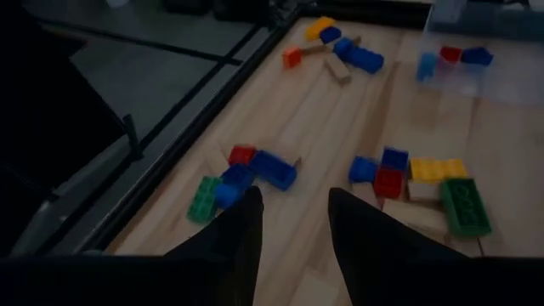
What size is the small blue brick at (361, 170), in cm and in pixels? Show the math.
Physical size ≈ 3.2 cm
Edge pixels: (350, 168), (375, 174)
Size in pixels = √((375 - 350)² + (174 - 168)²) = 26 px
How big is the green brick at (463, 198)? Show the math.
Physical size ≈ 6.7 cm
Edge pixels: (458, 178), (472, 235)
Size in pixels = √((472 - 458)² + (235 - 178)²) = 59 px
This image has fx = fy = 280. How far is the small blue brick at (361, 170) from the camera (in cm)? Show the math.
Distance from the camera = focal length × physical size / size in pixels = 280 × 3.2 / 26 = 34.5 cm
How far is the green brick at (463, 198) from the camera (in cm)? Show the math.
Distance from the camera = focal length × physical size / size in pixels = 280 × 6.7 / 59 = 31.8 cm
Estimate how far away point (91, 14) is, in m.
3.081
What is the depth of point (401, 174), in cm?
34.8
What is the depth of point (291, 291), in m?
0.307
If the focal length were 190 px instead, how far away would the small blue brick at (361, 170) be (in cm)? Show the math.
Distance from the camera = focal length × physical size / size in pixels = 190 × 3.2 / 26 = 23.4 cm
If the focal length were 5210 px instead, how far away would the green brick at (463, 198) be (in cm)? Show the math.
Distance from the camera = focal length × physical size / size in pixels = 5210 × 6.7 / 59 = 591.6 cm
